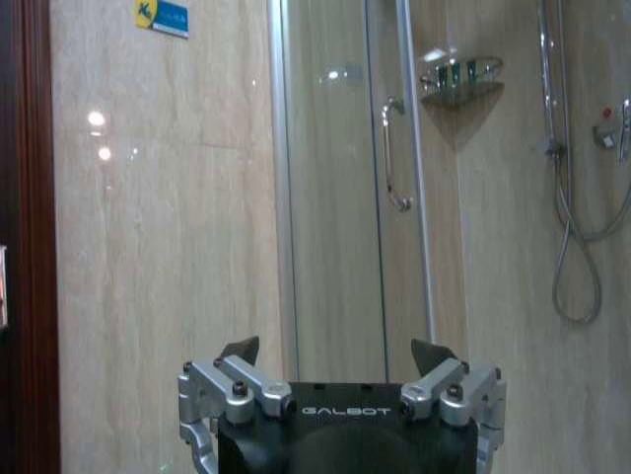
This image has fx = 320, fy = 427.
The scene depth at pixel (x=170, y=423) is 74.5 cm.
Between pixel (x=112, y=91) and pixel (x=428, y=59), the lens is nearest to pixel (x=112, y=91).
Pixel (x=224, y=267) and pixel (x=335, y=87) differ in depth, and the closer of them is pixel (x=335, y=87).
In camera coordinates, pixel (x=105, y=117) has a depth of 71.6 cm.
